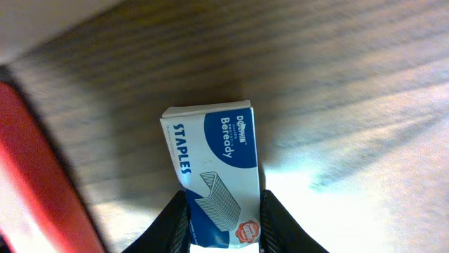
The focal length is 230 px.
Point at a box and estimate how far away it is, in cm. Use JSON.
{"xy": [209, 133], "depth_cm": 7.4}
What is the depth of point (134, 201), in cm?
9.8
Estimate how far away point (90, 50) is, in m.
0.081
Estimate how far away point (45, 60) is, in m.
0.082
